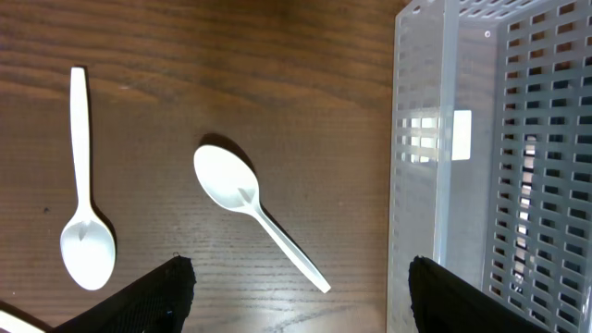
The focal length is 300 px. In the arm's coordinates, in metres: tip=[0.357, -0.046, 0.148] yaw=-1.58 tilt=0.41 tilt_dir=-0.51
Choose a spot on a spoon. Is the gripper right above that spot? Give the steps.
Spoon: at (227, 178)
Where the gripper would land: (259, 189)
Gap right in the image ≈ -0.025 m
Gap up in the image ≈ 0.009 m
Image right, in the arm's axes = (cos(yaw), sin(yaw)) = (cos(-1.58), sin(-1.58)) = (-0.009, -1.000)
Image up, in the arm's axes = (-sin(yaw), cos(yaw)) = (1.000, -0.009)
Move = gap right · image right + gap up · image up = -0.025 · (-0.009, -1.000) + 0.009 · (1.000, -0.009) = (0.009, 0.025) m
New position = tip + move = (0.357, -0.046) + (0.009, 0.025) = (0.366, -0.021) m
Distance to move = √(0.009² + 0.025²) = 0.027 m
Lined up (within 0.02 m)? 0.027 ≥ 0.02, so no
